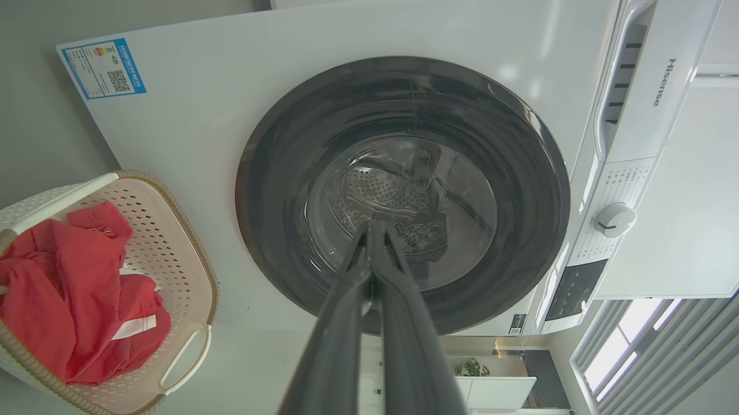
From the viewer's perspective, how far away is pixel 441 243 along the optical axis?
0.473m

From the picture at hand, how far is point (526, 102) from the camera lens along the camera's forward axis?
1.081ft

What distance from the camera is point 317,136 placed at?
36.2 centimetres

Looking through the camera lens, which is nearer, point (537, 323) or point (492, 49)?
point (492, 49)

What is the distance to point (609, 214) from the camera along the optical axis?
41.8 cm

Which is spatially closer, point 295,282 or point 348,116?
point 348,116

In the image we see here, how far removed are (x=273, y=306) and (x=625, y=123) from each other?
0.643m

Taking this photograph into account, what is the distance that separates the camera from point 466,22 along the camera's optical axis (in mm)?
298

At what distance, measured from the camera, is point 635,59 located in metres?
0.310

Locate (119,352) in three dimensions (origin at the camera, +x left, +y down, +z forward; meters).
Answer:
(0.366, 0.195, 0.386)

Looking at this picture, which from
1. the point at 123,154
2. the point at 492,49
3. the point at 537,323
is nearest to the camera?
the point at 492,49

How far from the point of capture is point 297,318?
0.581 meters

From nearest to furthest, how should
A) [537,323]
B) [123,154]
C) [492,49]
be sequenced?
[492,49] < [123,154] < [537,323]

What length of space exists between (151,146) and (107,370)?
1.081 feet

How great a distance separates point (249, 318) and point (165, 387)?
198mm

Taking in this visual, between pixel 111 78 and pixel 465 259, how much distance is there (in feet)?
1.906

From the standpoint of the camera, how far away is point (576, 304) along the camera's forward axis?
1.820ft

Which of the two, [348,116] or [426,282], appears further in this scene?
[426,282]

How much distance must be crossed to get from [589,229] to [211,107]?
1.957 ft

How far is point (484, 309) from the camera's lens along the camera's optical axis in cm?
48.3

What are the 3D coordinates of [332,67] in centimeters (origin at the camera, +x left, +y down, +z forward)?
(4.5, -18.0, 33.2)

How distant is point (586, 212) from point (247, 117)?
0.517 meters

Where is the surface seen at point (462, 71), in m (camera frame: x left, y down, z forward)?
(-0.102, -0.166, 0.312)
